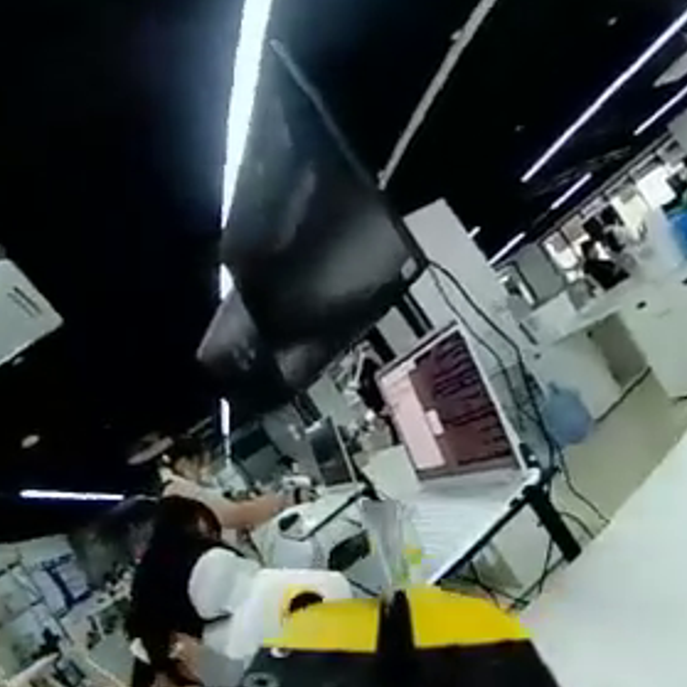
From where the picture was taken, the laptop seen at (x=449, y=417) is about 79 centimeters away.
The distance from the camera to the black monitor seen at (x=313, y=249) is 69 centimeters.
